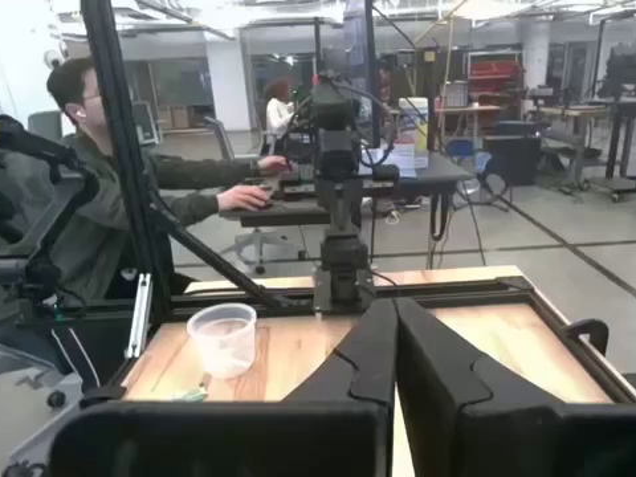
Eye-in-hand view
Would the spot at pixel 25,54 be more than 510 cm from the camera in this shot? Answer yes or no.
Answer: No
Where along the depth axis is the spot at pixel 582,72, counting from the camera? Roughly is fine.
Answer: 403 cm
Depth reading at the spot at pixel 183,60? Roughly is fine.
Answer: 406 cm
